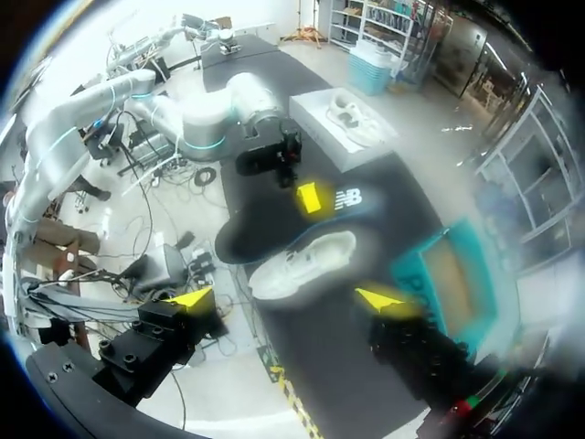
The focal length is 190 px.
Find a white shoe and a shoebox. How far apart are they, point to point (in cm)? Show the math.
White shoe: at (277, 279), depth ≈ 42.5 cm
Shoebox: at (315, 109), depth ≈ 75.8 cm
Difference in the image plane ≈ 65.5 cm
Depth difference = 75.8 - 42.5 = 33.3 cm
Straight-line distance = sqrt(difference in the image plane^2 + depth difference^2) = sqrt(65.5^2 + 33.3^2) = 73.5 cm
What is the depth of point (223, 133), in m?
0.356
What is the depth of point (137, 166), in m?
1.657
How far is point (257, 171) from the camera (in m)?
0.317
